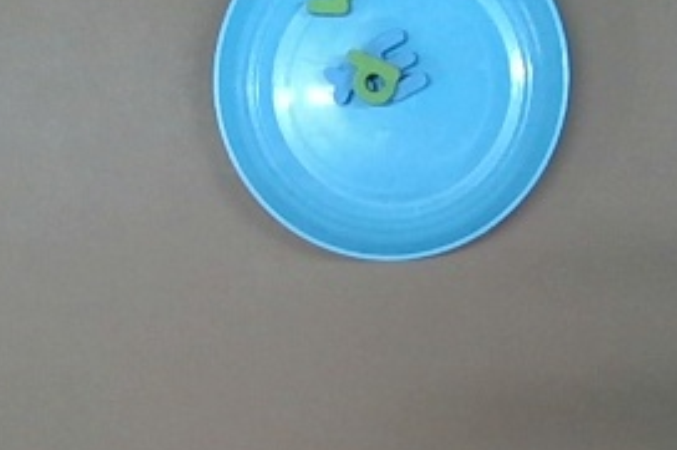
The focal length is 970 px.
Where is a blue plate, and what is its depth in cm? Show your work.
Pixel: (392, 75)
Edges: (215, 79), (568, 79)
Apparent span = 568 − 215 = 353 px
Actual span ≈ 19.8 cm
Distance = focal length × actual span ÷ apparent span = 970 × 19.8 ÷ 353 = 54.4 cm
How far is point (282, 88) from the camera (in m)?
0.561
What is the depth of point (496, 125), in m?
0.557
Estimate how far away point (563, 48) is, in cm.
52.8
